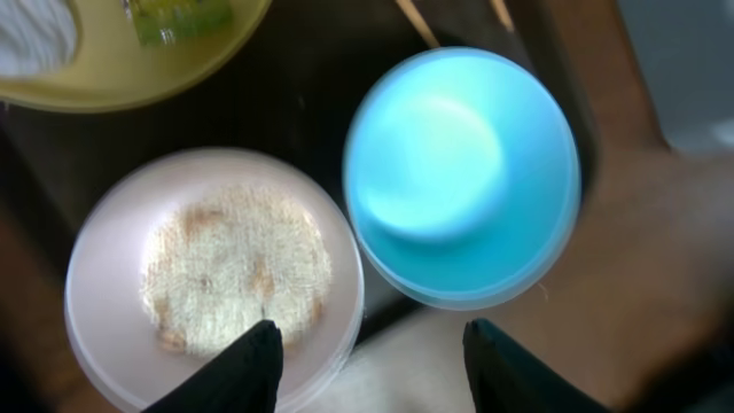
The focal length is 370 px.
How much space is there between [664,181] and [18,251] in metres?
0.390

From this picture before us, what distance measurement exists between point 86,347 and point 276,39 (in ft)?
0.553

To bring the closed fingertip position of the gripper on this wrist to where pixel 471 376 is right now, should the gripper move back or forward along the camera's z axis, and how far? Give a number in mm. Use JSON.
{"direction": "back", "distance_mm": 17}

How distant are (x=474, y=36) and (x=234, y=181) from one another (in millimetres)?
161

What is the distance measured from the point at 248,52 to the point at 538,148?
0.531 feet

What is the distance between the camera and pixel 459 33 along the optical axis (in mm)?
219

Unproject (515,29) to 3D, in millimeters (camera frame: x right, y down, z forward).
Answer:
(89, -109, 226)

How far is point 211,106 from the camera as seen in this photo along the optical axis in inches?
7.58

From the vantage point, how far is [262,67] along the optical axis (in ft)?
0.644

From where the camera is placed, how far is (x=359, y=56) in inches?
8.14

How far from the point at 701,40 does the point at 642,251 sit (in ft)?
0.448

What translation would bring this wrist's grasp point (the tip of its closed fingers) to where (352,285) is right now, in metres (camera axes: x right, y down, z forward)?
(-0.008, 0.004, 0.087)

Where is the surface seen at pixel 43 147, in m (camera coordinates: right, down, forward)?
(-0.158, -0.029, 0.178)

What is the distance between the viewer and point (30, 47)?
164 millimetres

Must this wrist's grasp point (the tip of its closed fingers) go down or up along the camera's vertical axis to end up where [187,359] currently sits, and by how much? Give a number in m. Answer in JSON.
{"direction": "down", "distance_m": 0.044}

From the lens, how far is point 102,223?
15.0cm

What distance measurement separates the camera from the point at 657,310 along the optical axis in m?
0.268

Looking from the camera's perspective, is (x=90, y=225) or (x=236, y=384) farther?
(x=90, y=225)

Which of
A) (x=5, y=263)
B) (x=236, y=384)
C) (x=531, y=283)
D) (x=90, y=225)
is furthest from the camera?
(x=531, y=283)

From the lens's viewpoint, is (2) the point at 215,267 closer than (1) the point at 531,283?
Yes

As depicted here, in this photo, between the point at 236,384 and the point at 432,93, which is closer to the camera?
the point at 236,384

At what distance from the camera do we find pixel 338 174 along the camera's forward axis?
210 millimetres

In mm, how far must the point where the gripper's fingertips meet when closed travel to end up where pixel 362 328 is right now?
129

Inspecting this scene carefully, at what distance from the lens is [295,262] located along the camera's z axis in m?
0.192

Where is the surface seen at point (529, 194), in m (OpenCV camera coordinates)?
(0.087, -0.007, 0.204)

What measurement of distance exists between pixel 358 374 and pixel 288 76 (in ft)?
0.575

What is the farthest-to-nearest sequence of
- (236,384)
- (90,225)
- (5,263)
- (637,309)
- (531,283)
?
(637,309) > (531,283) > (5,263) > (90,225) > (236,384)
